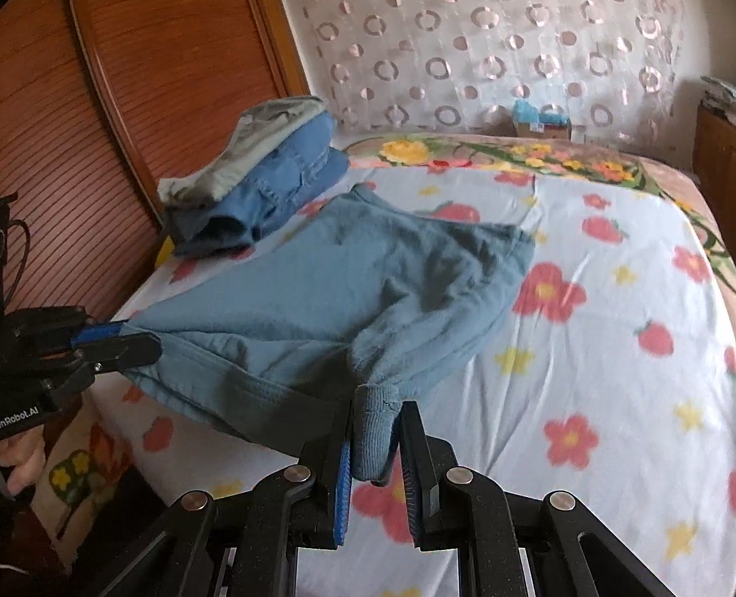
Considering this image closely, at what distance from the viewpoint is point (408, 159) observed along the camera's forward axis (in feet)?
3.988

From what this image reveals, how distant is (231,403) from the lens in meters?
0.145

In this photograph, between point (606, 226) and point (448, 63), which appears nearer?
point (606, 226)

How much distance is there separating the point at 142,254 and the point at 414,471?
3.297ft

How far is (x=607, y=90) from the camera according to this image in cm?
123.4

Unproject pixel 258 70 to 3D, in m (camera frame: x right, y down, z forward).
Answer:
(-0.413, -0.864, 1.015)

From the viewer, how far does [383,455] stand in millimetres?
91

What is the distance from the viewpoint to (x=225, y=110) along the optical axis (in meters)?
0.942

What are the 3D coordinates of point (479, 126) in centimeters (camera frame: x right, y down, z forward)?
(66.9, -105.9, 178.9)

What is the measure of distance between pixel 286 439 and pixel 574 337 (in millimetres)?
195

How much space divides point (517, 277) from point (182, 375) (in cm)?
23.3

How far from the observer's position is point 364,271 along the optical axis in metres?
0.251

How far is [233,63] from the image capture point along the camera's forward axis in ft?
2.981

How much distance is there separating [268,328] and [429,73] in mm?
2060

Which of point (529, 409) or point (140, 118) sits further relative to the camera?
point (140, 118)

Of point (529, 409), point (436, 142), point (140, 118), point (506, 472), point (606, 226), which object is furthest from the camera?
point (436, 142)

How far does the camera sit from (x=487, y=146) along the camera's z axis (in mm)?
1179

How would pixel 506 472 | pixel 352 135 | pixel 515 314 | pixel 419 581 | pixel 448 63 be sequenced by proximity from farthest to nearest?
pixel 352 135, pixel 448 63, pixel 515 314, pixel 506 472, pixel 419 581

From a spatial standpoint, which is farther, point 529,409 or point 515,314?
point 515,314

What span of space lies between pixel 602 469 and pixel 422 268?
0.596ft

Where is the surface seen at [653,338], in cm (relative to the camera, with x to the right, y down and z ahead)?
(20.7, 2.5, 17.9)

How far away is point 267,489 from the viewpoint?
0.068 metres

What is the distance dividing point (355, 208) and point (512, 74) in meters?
1.847
